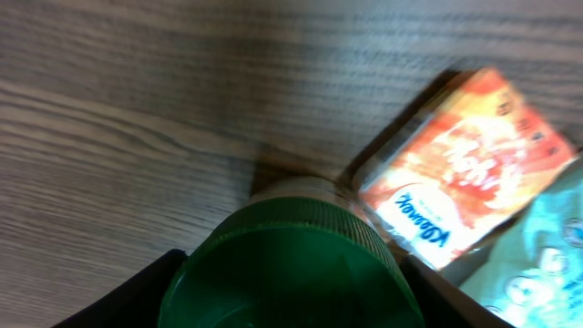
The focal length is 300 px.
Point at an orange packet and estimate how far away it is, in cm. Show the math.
Pixel: (448, 183)
Edge pixels: (392, 236), (528, 105)
Size in the image = sqrt((528 - 392)^2 + (236 - 105)^2) = 189 px
Real size ≈ 7.5 cm
Depth = focal length * real size / size in the image = 300 * 7.5 / 189 = 11.9 cm
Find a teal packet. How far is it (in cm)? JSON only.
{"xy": [525, 285], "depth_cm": 13.1}
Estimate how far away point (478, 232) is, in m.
0.127
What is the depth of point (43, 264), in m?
0.178
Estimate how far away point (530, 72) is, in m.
0.135
